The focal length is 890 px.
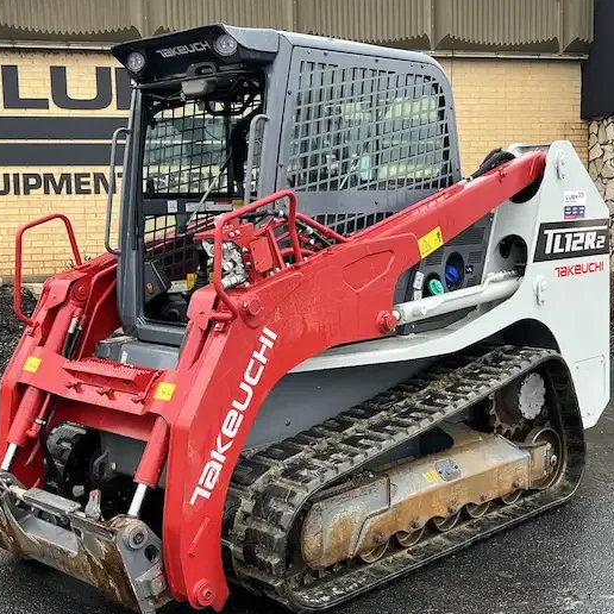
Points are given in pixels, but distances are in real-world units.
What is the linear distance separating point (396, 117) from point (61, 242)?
20.0 ft

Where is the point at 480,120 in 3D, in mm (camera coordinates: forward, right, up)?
(10922, 2132, 2293)

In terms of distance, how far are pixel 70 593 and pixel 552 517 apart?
2.67 meters

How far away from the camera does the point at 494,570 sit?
4.36m

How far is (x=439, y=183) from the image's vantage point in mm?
5026

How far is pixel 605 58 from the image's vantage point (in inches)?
426

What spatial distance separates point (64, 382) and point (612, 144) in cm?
862

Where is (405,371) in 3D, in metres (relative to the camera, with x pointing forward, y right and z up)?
(4.88, 0.54, -0.36)

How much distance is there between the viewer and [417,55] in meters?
4.85

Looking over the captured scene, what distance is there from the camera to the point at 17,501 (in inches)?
158

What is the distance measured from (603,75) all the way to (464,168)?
2036 millimetres

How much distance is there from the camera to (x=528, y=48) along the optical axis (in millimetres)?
10963

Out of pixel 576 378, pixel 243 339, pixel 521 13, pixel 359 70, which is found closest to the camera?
pixel 243 339

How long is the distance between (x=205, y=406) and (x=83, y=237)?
22.5 ft

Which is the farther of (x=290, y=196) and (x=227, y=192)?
(x=227, y=192)

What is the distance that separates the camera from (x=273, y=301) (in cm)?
376

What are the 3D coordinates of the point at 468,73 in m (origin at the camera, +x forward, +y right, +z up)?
(10.81, 1.96, 2.85)

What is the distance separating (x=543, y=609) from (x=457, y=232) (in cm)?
192

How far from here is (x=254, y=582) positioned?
3.74 m

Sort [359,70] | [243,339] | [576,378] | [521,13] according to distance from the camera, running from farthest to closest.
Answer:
[521,13], [576,378], [359,70], [243,339]

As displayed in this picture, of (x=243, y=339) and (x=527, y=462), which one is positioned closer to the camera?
(x=243, y=339)

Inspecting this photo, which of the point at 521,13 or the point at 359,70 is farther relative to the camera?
the point at 521,13

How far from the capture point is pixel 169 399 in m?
3.68
